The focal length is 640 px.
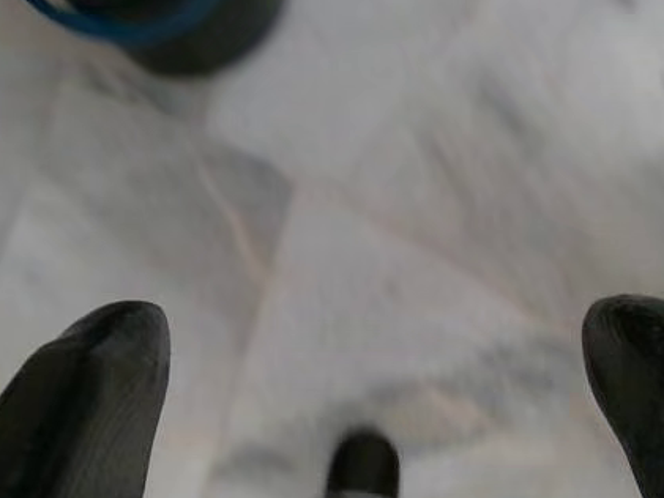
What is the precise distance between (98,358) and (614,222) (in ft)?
2.151

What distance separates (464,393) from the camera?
0.629 m

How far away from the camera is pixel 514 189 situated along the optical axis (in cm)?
66.9

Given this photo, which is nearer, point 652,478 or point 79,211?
point 652,478

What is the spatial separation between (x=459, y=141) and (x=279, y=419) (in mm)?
348

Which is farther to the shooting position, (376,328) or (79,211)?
(79,211)

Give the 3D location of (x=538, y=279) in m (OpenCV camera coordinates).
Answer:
(0.205, 0.033, 0.646)

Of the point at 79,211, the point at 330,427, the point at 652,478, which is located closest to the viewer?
the point at 652,478

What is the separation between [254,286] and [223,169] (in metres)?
0.139

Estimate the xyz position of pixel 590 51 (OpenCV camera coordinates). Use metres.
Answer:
(0.267, -0.203, 0.689)

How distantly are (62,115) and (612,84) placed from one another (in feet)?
2.078

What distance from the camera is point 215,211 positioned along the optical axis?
0.705 meters

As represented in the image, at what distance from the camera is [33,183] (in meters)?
0.769

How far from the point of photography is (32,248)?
0.741 meters

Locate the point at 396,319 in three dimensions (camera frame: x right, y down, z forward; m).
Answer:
(0.065, 0.074, 0.653)

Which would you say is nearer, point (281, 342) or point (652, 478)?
point (652, 478)

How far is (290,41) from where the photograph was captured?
73.8 centimetres

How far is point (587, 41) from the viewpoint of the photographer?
69.1 centimetres

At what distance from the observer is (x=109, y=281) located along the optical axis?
2.322 ft

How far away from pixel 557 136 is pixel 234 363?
41.0cm

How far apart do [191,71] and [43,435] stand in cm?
70.7

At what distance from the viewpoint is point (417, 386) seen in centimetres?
63.6

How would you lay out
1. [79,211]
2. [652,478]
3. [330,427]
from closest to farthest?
[652,478] → [330,427] → [79,211]
